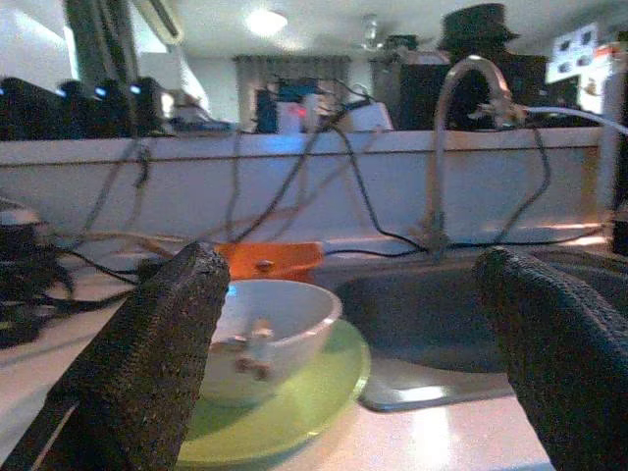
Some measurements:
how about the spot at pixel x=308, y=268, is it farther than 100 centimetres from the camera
no

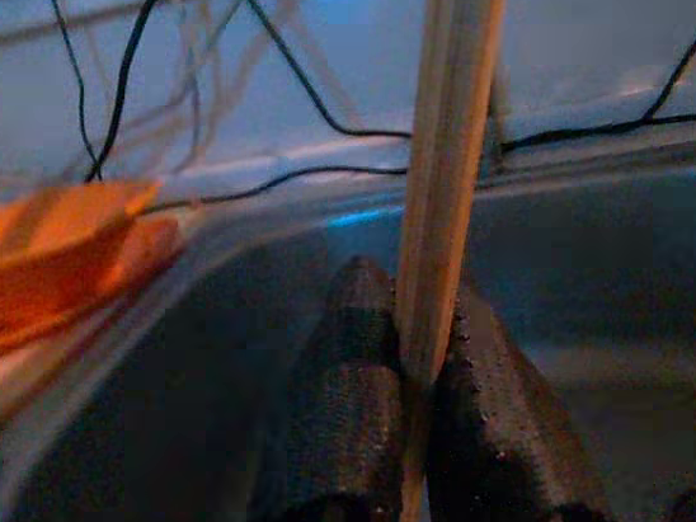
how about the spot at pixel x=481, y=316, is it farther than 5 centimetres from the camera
yes

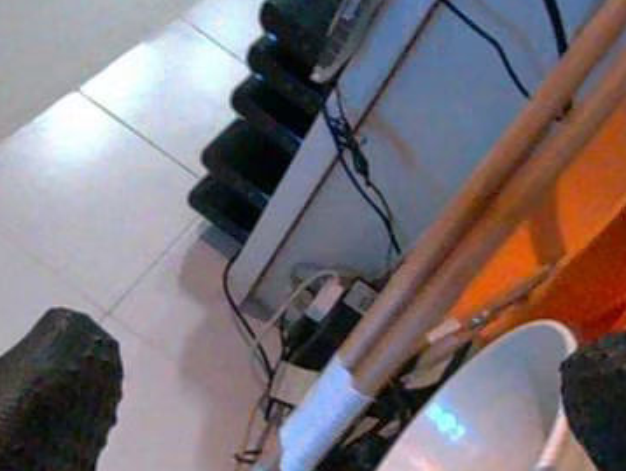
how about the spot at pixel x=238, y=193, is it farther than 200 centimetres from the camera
no

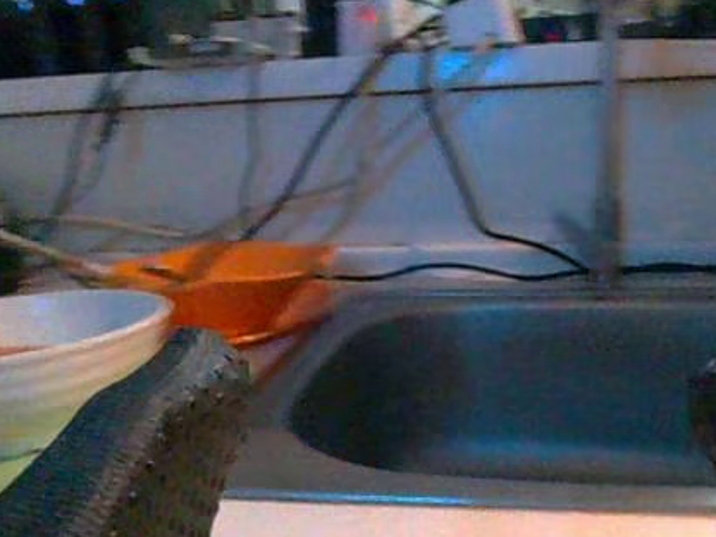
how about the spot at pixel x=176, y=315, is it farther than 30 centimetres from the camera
yes

